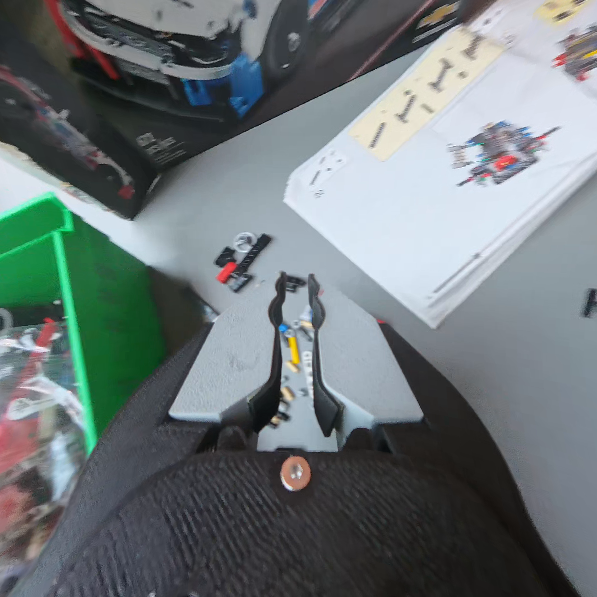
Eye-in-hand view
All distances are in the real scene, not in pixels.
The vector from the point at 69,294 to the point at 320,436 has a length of 204 mm.
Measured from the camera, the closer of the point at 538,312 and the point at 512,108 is the point at 538,312.
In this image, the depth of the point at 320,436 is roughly 207 mm.
